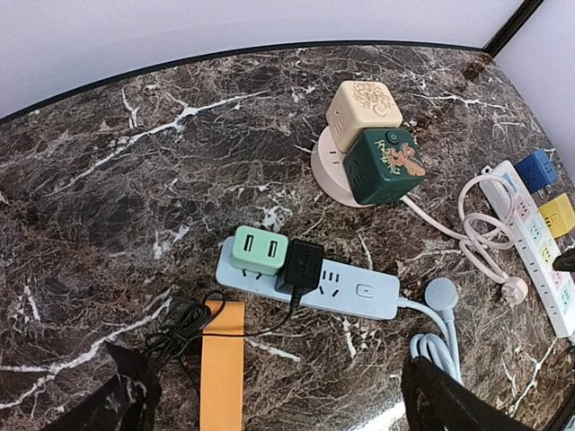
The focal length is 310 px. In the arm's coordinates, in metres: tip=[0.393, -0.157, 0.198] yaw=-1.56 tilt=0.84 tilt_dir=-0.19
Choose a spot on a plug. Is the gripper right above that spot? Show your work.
Plug: at (258, 250)
Spot straight below the gripper: (247, 358)
Error right in the image ≈ 0.005 m
Error up in the image ≈ 0.078 m
Image right, in the arm's axes = (cos(yaw), sin(yaw)) = (cos(-1.56), sin(-1.56)) = (0.011, -1.000)
Image up, in the arm's axes = (-sin(yaw), cos(yaw)) = (1.000, 0.011)
Move = error right * image right + error up * image up = 0.005 * (0.011, -1.000) + 0.078 * (1.000, 0.011) = (0.078, -0.004) m
Goal = tip + move = (0.393, -0.157) + (0.078, -0.004) = (0.471, -0.161) m
Distance to move = sqrt(0.078^2 + (-0.004)^2) = 0.078 m
Lined up (within 0.02 m)? 0.078 >= 0.02, so no
